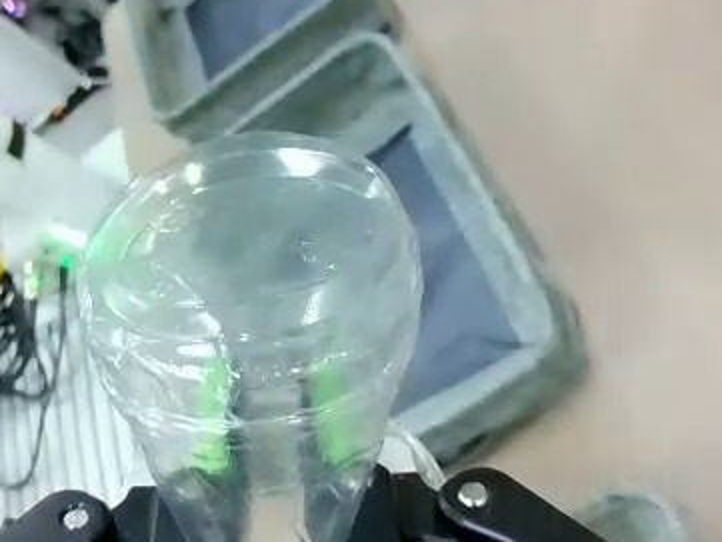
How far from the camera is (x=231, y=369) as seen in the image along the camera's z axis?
87 mm

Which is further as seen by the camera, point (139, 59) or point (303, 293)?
point (139, 59)

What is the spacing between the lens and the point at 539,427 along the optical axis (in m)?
0.444

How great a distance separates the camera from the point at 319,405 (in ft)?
0.286

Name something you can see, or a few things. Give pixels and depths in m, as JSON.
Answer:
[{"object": "cup", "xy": [255, 287], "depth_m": 0.094}]

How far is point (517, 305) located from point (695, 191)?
141 millimetres

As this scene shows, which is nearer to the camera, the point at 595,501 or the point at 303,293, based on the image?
the point at 303,293

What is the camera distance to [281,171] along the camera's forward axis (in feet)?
0.348

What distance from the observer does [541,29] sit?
0.549 metres

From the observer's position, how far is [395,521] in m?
0.100

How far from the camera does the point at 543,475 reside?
1.412 ft

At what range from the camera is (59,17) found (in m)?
2.404

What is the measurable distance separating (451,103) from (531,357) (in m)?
0.255

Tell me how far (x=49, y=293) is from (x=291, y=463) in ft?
2.929

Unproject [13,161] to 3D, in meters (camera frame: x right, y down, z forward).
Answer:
(-0.405, -0.126, 0.782)

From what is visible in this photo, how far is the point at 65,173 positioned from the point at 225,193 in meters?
0.840

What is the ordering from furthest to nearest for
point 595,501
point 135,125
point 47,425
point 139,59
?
point 47,425 → point 135,125 → point 139,59 → point 595,501

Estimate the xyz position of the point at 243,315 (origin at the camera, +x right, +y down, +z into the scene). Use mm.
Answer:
(-15, 6, 92)
